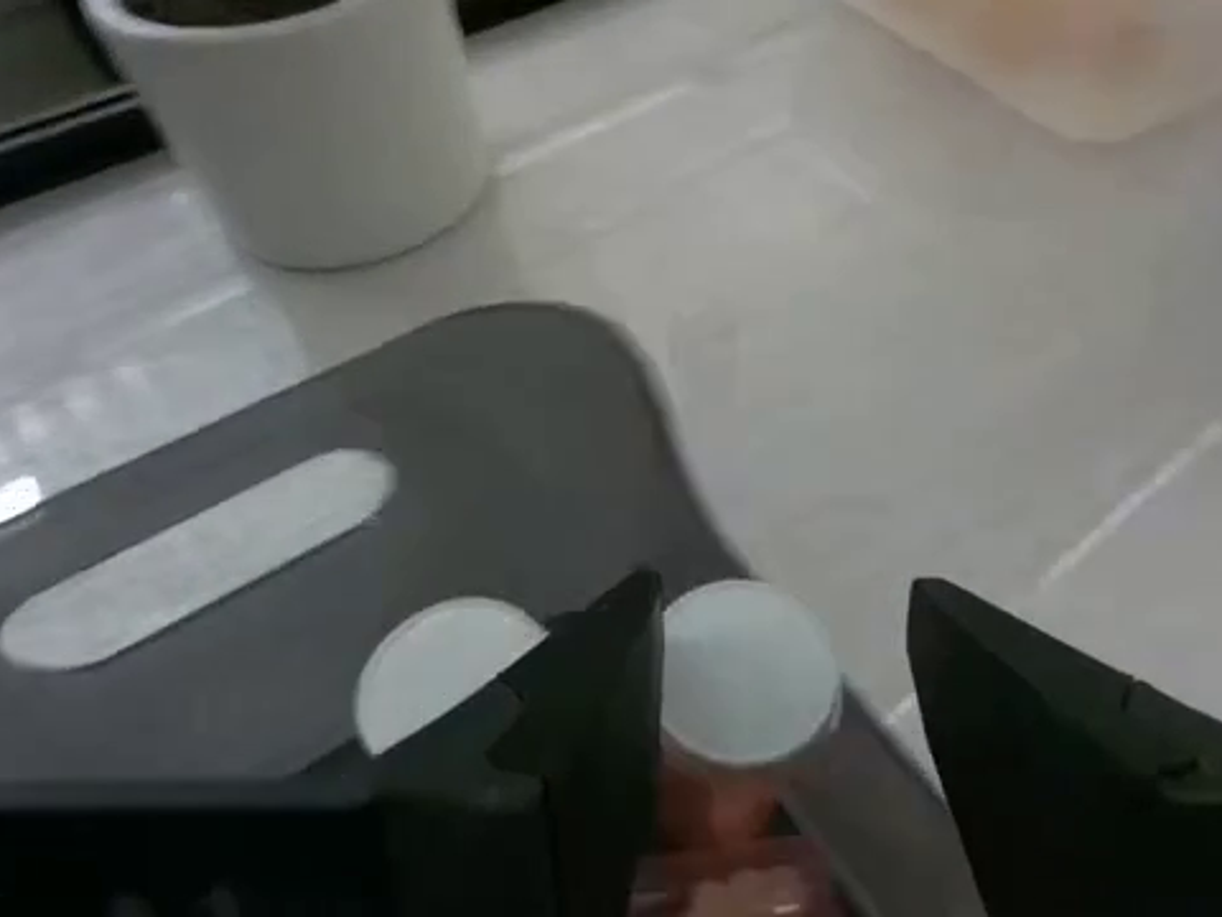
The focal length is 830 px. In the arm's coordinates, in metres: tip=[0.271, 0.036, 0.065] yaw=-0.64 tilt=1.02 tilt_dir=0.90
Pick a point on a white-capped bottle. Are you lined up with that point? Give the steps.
White-capped bottle: pixel (744, 686)
Going straight down, the gripper lands at: (789, 620)
Gap right in the picture ≈ -0.006 m
Gap up in the picture ≈ -0.009 m
Picture right, in the arm's axes = (cos(yaw), sin(yaw)) = (cos(-0.64), sin(-0.64)) = (0.802, -0.597)
Picture up, in the arm's axes = (-sin(yaw), cos(yaw)) = (0.597, 0.802)
Move = gap right * picture right + gap up * picture up = -0.006 * (0.802, -0.597) + (-0.009) * (0.597, 0.802) = (-0.010, -0.004) m
Target = tip + move = (0.271, 0.036) + (-0.010, -0.004) = (0.261, 0.032) m
Length of the move = sqrt((-0.010)^2 + (-0.004)^2) = 0.011 m
Lined up (within 0.02 m)? 0.011 < 0.02, so yes
